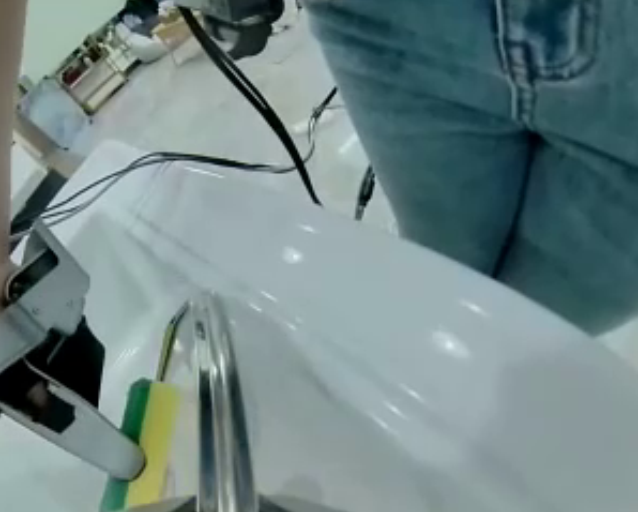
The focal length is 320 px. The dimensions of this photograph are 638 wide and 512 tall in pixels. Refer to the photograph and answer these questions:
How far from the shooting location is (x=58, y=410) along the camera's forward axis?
12.3 cm

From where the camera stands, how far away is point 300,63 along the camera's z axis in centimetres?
211.5

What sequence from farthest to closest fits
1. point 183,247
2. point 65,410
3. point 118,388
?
point 118,388
point 183,247
point 65,410

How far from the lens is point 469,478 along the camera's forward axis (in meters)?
0.125

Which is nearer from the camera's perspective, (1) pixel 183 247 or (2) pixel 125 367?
(1) pixel 183 247

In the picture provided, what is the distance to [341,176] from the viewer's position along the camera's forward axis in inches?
56.40

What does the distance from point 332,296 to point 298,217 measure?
0.195 ft

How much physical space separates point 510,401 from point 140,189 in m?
0.321

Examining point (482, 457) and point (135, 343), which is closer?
point (482, 457)

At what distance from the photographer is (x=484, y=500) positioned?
11.9 centimetres

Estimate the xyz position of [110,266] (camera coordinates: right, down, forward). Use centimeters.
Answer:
(-23.3, 0.3, 31.7)

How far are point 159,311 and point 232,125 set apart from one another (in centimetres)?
181.0

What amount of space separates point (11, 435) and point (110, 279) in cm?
22.7

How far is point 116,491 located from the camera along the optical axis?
138 millimetres

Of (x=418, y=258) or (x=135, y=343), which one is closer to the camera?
(x=418, y=258)

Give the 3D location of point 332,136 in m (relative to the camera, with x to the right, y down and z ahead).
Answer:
(0.079, -0.570, 1.588)

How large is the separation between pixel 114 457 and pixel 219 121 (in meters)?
2.148

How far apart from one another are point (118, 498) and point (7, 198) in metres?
0.206

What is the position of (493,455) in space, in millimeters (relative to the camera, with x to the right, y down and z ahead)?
(83, 82, 126)

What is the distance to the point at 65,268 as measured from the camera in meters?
0.164

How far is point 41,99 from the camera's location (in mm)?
2632

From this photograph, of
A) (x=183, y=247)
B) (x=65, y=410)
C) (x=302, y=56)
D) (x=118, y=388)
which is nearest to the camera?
(x=65, y=410)

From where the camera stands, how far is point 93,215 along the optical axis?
0.961 ft
